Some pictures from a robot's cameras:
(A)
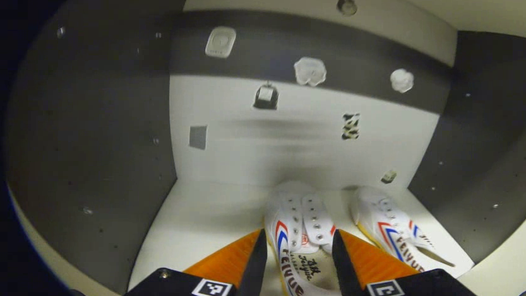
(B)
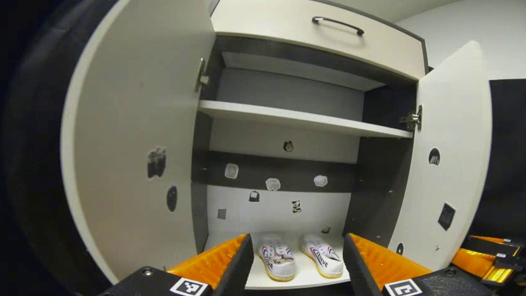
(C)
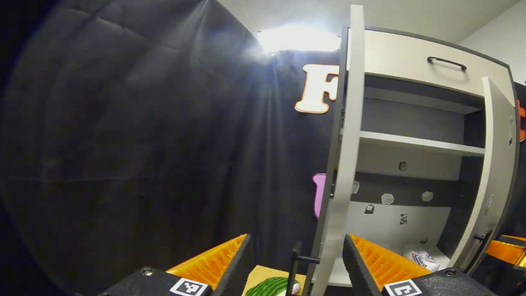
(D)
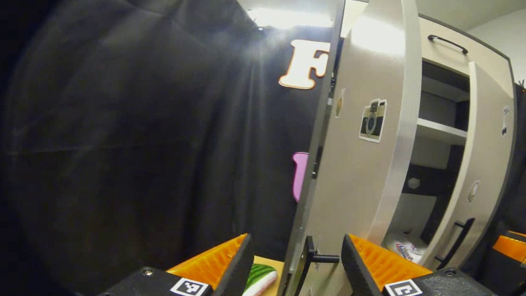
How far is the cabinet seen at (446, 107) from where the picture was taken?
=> ~0.460 meters
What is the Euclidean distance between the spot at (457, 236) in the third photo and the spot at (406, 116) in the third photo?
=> ~0.519 meters
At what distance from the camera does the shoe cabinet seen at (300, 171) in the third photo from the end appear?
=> ~0.612 meters
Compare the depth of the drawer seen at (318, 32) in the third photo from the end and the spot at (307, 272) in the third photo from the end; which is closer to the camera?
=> the drawer seen at (318, 32) in the third photo from the end
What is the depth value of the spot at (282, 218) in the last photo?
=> ~0.947 meters
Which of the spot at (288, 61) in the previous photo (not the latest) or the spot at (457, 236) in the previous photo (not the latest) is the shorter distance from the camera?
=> the spot at (457, 236) in the previous photo (not the latest)
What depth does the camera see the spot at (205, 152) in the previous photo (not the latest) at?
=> ~0.685 meters
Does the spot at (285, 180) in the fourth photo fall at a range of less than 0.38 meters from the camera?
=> no
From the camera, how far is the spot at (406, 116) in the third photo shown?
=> ~0.547 meters
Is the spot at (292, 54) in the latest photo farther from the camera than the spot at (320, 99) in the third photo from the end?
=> yes
